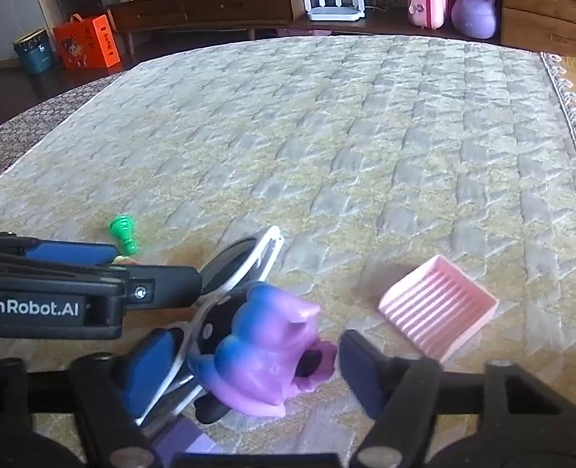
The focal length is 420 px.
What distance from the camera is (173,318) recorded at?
0.207 metres

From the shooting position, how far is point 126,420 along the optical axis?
0.063 metres

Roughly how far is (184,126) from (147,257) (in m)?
0.159

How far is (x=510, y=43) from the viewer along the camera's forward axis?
1.217 m

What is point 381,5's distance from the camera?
1.608m

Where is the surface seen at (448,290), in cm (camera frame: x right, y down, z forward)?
(7.7, 2.7, 19.1)

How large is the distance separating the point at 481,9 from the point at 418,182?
1.340 meters

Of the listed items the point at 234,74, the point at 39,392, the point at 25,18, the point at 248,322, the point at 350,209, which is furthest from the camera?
the point at 25,18

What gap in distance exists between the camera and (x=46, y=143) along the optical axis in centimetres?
39.2

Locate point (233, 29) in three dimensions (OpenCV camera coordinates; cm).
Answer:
(-23.8, -94.3, 176.5)

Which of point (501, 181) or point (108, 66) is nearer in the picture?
point (501, 181)

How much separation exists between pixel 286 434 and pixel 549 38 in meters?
1.510

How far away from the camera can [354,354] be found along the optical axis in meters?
0.107

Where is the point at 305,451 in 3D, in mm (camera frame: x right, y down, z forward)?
(8, 86, 151)

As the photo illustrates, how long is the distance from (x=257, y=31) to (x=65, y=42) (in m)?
1.293

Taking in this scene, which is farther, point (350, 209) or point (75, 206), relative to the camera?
point (75, 206)

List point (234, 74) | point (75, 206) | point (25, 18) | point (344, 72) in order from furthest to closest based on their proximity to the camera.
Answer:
point (25, 18), point (234, 74), point (344, 72), point (75, 206)

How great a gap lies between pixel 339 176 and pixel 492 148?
0.119 meters

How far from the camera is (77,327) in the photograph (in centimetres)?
11.6

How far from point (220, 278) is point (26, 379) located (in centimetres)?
12.5

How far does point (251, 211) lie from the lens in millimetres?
260

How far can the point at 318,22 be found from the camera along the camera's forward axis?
5.131 ft
